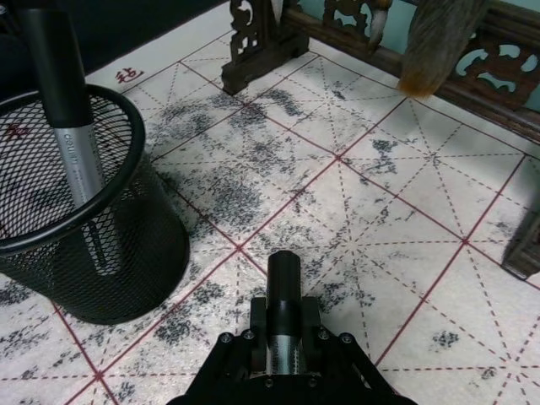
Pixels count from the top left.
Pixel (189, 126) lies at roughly 26.9 cm from the camera.
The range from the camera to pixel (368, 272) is 19.3 cm.
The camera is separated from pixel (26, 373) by 17.0 cm.
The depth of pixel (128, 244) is 14.3 cm.
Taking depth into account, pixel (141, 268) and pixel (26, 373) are 8.6 cm apart.
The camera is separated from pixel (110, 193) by 11.6 cm.
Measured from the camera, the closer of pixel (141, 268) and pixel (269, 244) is pixel (141, 268).
